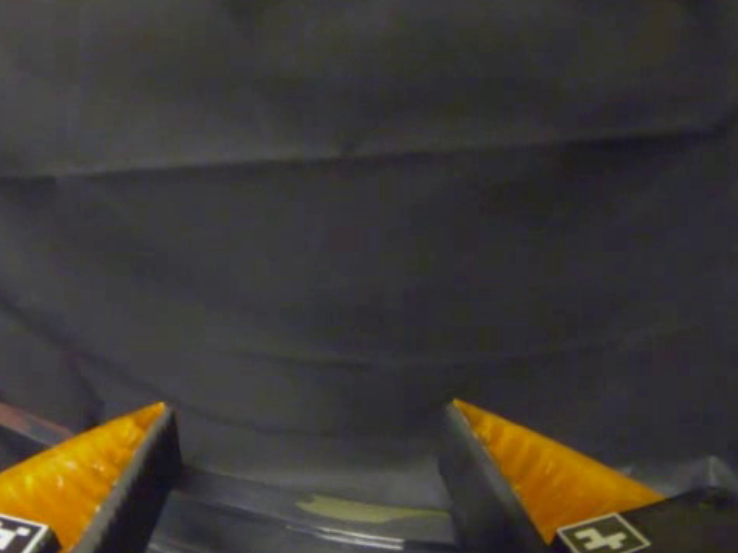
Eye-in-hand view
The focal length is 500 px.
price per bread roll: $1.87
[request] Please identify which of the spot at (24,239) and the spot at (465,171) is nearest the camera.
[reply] spot at (465,171)
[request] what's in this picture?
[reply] two orange and black gripper fingers with black and white markers in front of a big dark, creased sheet.
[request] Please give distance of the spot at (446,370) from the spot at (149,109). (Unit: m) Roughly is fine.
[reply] 0.45
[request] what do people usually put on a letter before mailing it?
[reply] a postage stamp
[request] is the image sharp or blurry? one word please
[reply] blurry
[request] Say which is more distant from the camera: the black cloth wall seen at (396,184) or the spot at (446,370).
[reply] spot at (446,370)
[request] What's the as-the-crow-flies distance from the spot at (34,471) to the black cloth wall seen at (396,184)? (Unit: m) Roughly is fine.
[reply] 0.36
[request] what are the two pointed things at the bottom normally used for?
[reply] gripping and picking things up
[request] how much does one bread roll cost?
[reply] $1.87
